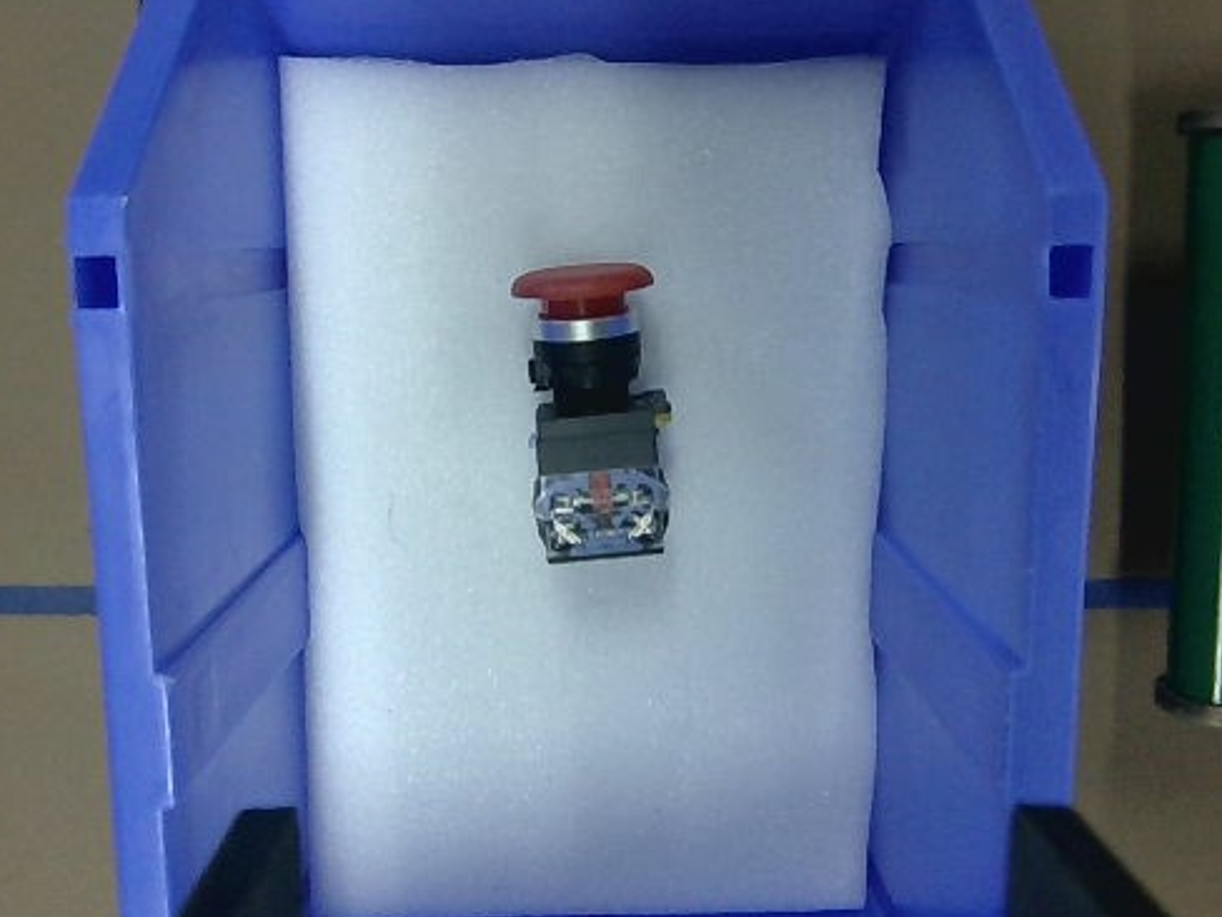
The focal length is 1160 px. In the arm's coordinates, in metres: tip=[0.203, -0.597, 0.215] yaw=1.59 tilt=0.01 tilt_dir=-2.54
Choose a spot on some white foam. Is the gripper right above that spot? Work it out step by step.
White foam: at (622, 735)
Where the gripper would land: (630, 568)
Error right in the picture ≈ -0.002 m
Error up in the picture ≈ -0.059 m
Picture right, in the arm's axes = (cos(yaw), sin(yaw)) = (cos(1.59), sin(1.59)) = (-0.019, 1.000)
Picture up, in the arm's axes = (-sin(yaw), cos(yaw)) = (-1.000, -0.019)
Move = error right × picture right + error up × picture up = -0.002 × (-0.019, 1.000) + (-0.059) × (-1.000, -0.019) = (0.059, -0.001) m
Target = tip + move = (0.203, -0.597) + (0.059, -0.001) = (0.262, -0.598) m
Distance to move = √(0.059² + (-0.001)²) = 0.059 m
Lined up (within 0.02 m)? 0.059 ≥ 0.02, so no
